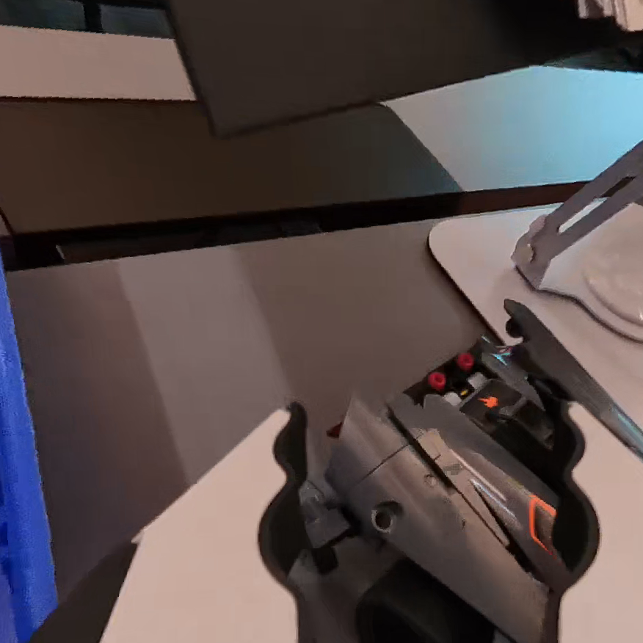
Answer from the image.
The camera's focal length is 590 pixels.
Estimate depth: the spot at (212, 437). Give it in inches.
9.1 inches
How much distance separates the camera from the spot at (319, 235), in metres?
0.336 metres
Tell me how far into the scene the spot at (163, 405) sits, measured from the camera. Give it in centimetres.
23.9 centimetres
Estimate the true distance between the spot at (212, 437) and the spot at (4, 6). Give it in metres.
1.725 metres
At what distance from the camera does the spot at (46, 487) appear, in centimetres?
20.6 centimetres
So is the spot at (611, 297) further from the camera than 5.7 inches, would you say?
yes
